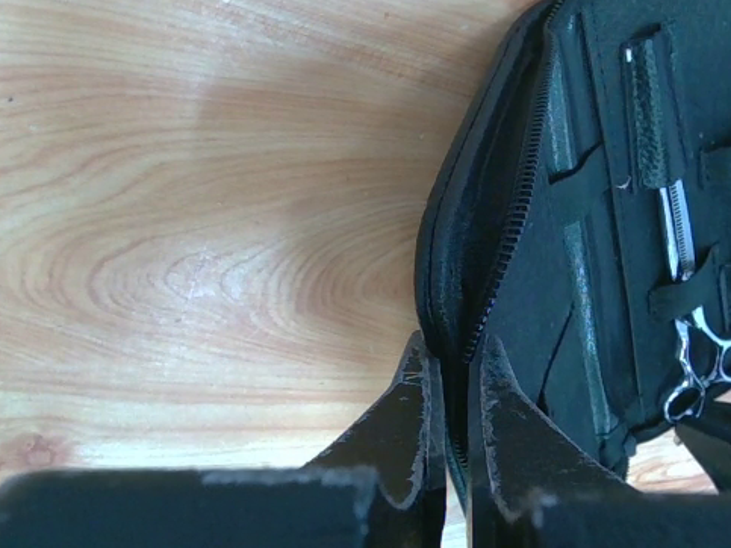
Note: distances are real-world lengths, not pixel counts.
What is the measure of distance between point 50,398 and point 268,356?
5.3 cm

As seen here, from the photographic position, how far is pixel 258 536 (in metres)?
0.03

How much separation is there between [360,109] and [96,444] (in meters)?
0.11

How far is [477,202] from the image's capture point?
156 mm

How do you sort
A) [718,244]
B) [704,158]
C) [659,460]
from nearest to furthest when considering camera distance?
1. [704,158]
2. [718,244]
3. [659,460]

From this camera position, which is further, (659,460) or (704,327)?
(659,460)

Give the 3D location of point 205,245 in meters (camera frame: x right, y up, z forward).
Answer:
(-0.039, 0.007, 0.169)

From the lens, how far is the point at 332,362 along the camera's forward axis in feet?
0.67

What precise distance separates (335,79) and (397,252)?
55 mm

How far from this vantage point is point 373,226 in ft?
0.62

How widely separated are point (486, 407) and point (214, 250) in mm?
96

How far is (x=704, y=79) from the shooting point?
0.21 m

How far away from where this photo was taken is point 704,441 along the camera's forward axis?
0.871 ft

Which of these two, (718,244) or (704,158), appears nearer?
(704,158)

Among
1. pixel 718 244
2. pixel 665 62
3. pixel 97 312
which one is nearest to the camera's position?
pixel 97 312

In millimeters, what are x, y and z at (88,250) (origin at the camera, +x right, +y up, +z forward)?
(-61, 5, 158)

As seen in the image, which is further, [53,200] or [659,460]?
[659,460]

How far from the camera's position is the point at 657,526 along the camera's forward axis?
3.1 centimetres

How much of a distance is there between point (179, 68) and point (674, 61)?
15.1 centimetres

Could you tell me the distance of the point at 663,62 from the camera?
0.644 feet

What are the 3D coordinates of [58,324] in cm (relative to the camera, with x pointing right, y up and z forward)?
(-7.0, -1.2, 16.2)

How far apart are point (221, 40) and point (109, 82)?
25 mm

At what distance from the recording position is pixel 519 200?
15.9cm
